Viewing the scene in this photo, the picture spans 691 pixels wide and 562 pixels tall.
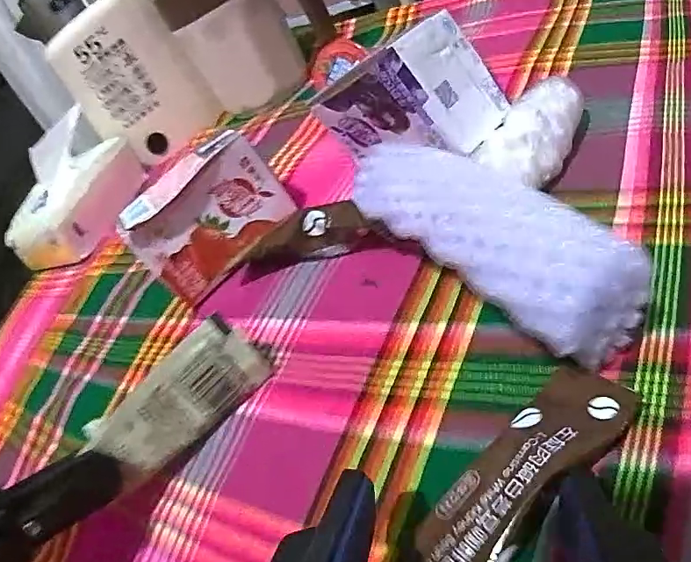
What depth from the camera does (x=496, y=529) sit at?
0.108m

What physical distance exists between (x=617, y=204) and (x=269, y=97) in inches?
12.04

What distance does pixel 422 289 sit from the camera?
0.611ft

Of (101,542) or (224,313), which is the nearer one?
(101,542)

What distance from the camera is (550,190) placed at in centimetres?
18.9

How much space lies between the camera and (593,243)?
0.128 m

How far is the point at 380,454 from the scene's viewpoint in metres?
0.149

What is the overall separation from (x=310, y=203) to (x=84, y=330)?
166 mm

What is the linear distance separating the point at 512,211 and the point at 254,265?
0.452 feet

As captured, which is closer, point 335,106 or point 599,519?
point 599,519

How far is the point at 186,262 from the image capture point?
0.246 metres

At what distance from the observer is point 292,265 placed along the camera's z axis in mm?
236

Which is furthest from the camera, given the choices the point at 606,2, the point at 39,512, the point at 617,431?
the point at 606,2

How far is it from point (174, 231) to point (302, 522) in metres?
0.147

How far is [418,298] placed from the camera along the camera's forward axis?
18.4 cm

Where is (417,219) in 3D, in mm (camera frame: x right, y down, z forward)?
(23, -20, 174)

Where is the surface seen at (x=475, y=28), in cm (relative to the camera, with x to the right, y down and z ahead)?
(8.1, -17.8, 34.0)
